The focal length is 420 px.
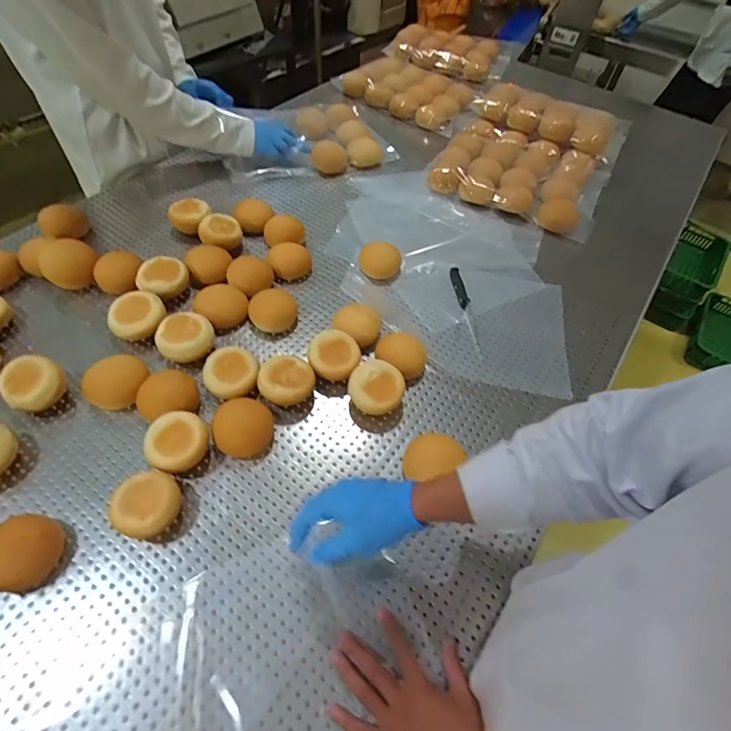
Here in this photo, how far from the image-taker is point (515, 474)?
397 millimetres

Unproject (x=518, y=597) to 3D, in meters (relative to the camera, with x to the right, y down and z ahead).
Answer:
(0.157, 0.239, 0.434)

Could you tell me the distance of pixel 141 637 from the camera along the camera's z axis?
1.551 ft

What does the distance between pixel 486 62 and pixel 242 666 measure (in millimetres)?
1700

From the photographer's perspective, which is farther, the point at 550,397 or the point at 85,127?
the point at 85,127

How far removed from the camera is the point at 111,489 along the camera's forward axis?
21.92 inches

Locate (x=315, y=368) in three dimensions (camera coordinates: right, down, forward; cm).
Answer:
(-7.6, 0.4, 64.0)

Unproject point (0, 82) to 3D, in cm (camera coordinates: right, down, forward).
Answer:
(-128.0, -99.0, 147.7)

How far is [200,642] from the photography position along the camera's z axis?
1.541 ft

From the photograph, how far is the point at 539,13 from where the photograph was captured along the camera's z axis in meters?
2.044

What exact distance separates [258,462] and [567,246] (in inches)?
30.43

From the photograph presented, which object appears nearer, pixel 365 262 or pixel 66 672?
pixel 66 672

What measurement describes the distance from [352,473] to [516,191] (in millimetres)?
742

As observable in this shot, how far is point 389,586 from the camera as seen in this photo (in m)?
0.506

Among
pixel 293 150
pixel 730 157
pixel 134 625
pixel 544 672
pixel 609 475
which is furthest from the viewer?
pixel 730 157

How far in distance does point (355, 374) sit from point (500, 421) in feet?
0.762

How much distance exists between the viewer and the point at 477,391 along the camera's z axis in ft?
2.201

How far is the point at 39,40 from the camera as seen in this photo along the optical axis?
748 millimetres

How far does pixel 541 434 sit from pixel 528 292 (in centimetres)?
47.0

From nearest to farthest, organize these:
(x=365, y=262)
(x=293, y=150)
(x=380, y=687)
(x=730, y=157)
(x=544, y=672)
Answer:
(x=544, y=672) → (x=380, y=687) → (x=365, y=262) → (x=293, y=150) → (x=730, y=157)

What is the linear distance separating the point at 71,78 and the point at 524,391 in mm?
1008

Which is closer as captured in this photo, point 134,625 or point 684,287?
point 134,625

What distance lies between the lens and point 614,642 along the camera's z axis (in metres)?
0.271
